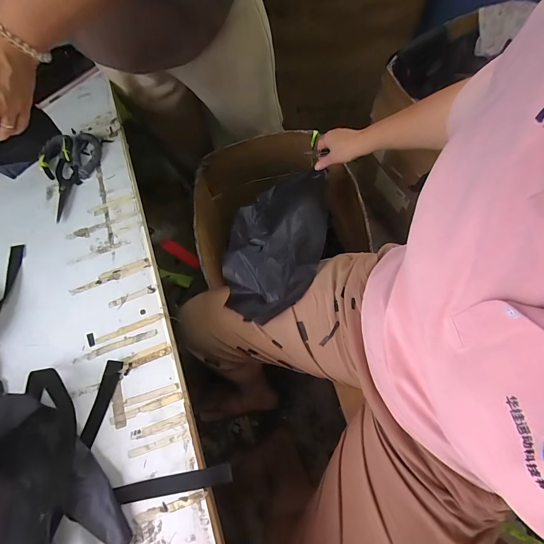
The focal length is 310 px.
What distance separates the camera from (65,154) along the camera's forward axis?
565 millimetres

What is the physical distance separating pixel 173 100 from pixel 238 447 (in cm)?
88.7

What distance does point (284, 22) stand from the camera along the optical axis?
1084 mm

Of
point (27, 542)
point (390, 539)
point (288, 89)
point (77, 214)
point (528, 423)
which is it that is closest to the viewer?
point (528, 423)

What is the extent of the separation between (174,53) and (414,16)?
939 millimetres

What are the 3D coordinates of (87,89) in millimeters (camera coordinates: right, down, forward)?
(-375, -373, 638)

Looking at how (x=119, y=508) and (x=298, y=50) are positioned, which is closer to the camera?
(x=119, y=508)

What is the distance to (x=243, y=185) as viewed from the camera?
40.16 inches

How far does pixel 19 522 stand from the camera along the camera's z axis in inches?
13.00

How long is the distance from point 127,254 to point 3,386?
0.240 m

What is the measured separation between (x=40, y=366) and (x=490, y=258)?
548mm

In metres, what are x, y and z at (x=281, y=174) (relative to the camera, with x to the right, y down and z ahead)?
(0.033, -0.322, 1.038)

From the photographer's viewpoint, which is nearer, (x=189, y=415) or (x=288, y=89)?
(x=189, y=415)

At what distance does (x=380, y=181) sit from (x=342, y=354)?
808 mm

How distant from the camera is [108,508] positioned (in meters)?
0.359

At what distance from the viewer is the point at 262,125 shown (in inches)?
33.45

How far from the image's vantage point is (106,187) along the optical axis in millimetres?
549

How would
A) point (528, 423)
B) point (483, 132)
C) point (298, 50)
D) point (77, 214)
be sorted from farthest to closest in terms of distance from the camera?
point (298, 50)
point (77, 214)
point (483, 132)
point (528, 423)

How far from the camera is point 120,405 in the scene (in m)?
0.415

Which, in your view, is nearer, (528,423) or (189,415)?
(528,423)

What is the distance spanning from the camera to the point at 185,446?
1.288 feet

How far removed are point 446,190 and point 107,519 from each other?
1.631 ft

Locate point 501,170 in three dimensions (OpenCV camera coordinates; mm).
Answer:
(170, -75, 232)
